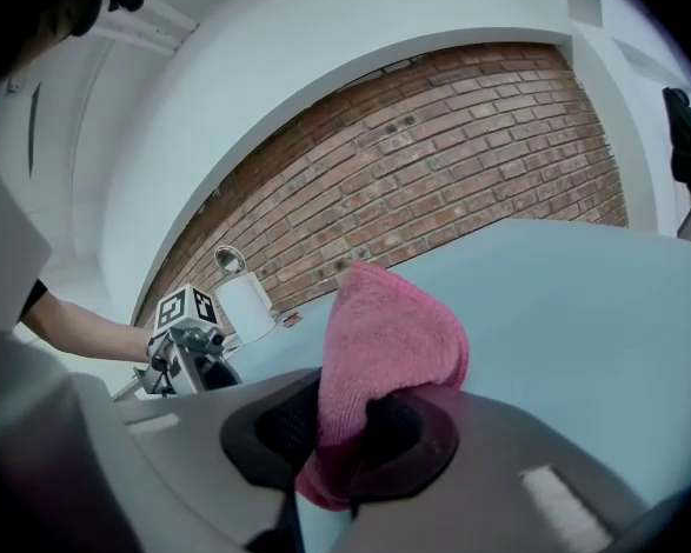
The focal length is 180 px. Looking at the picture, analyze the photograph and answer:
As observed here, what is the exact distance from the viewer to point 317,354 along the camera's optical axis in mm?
292

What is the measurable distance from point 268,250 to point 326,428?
75.3cm

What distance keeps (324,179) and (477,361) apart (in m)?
0.665

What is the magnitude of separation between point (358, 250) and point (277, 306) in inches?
18.12

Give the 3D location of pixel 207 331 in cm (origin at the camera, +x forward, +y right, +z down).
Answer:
(22.1, -20.6, 8.1)

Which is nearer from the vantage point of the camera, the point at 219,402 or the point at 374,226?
the point at 219,402

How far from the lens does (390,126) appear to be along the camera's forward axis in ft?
1.633

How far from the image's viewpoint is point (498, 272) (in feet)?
0.787

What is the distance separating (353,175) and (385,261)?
0.321 m

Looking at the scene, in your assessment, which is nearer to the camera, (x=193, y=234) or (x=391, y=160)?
(x=391, y=160)

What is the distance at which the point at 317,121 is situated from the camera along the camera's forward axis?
544 millimetres

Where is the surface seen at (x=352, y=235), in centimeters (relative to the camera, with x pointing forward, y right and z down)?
(62.7, 2.5, -14.5)

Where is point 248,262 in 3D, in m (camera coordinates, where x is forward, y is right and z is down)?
(0.772, -0.450, -0.065)

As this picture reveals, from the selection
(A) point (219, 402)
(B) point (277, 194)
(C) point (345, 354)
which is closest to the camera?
(A) point (219, 402)

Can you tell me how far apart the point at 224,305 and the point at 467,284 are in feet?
2.228

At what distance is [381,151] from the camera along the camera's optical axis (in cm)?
52.8

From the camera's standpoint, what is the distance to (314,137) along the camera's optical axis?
22.17 inches

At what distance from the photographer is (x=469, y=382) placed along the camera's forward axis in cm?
11.8

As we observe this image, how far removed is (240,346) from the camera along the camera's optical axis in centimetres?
55.1

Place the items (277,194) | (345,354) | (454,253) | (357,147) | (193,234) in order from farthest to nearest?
1. (193,234)
2. (277,194)
3. (357,147)
4. (454,253)
5. (345,354)

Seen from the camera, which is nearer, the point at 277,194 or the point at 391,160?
the point at 391,160

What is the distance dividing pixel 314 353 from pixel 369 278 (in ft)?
0.821

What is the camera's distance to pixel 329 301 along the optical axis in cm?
58.6
